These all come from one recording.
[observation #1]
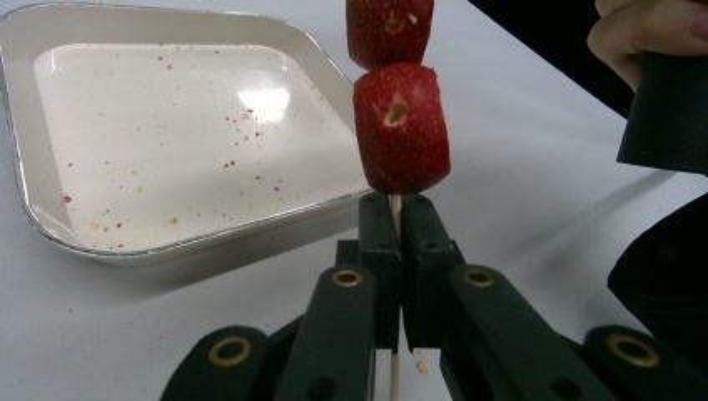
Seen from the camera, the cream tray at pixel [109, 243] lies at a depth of 4.9 in.
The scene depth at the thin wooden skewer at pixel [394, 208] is 3.7 in.
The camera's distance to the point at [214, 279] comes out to 5.1 in.
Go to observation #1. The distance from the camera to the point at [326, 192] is 6.7 in.
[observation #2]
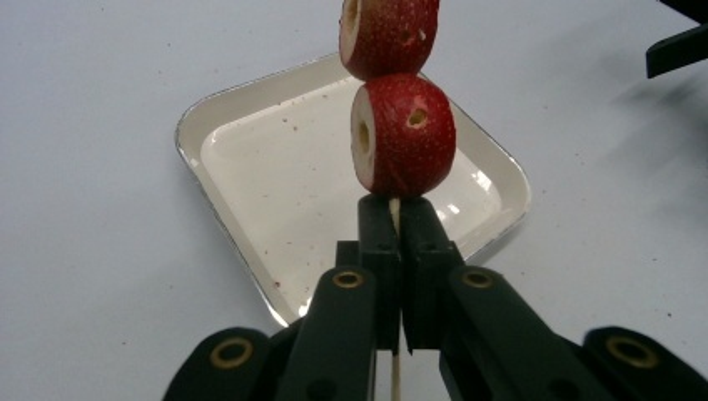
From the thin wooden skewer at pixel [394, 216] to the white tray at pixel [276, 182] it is 4.5 in.
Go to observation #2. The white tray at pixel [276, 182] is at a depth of 7.6 in.
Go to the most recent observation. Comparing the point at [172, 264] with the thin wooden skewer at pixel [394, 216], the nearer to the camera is the thin wooden skewer at pixel [394, 216].
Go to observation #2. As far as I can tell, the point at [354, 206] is 7.5 in from the camera.
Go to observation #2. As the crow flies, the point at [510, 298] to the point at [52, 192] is 8.3 in.
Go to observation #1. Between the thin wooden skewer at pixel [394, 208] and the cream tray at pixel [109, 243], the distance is 3.9 in.
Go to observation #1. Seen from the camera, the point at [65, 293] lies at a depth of 4.4 in.
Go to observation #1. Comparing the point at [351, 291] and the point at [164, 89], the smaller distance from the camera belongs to the point at [351, 291].
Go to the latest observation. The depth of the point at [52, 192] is 7.0 in.
